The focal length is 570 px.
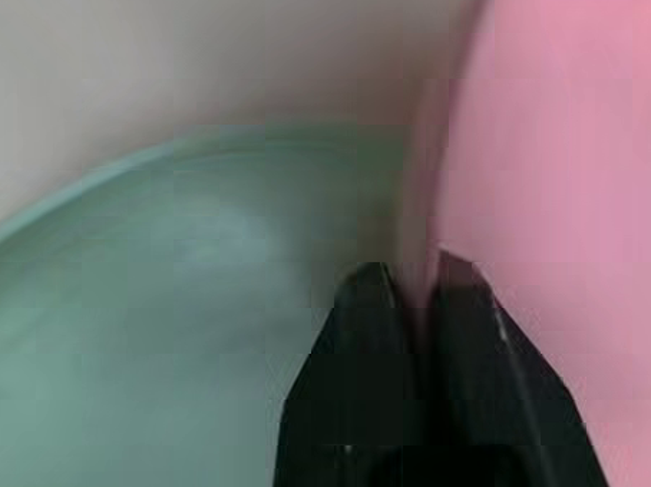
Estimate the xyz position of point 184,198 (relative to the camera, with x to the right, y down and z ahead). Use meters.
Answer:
(-0.032, -0.010, 0.131)

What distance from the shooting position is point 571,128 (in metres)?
0.132

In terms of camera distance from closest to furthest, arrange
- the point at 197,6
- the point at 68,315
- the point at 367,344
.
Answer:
the point at 367,344
the point at 68,315
the point at 197,6

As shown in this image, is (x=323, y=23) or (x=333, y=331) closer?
(x=333, y=331)

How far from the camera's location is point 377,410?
0.206ft

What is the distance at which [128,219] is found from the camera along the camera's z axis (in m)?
0.125

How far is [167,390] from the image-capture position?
4.85 inches

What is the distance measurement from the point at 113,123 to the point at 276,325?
0.060m

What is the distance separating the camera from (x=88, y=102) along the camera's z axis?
131 mm

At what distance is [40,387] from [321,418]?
7.5 centimetres

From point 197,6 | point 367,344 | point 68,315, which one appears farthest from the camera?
point 197,6

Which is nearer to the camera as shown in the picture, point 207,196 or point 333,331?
point 333,331

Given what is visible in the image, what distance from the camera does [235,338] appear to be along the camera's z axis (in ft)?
0.424

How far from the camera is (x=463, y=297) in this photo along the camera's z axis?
0.075 m

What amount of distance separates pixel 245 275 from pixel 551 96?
3.20 inches

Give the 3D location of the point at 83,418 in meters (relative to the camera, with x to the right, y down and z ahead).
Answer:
(-0.049, 0.036, 0.116)

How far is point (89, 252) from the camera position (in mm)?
120

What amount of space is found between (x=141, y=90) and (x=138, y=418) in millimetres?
75

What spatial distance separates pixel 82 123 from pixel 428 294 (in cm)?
9.3

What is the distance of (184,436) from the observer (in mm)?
124

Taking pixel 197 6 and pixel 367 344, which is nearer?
pixel 367 344

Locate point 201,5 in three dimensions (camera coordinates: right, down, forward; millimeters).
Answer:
(-32, -62, 147)
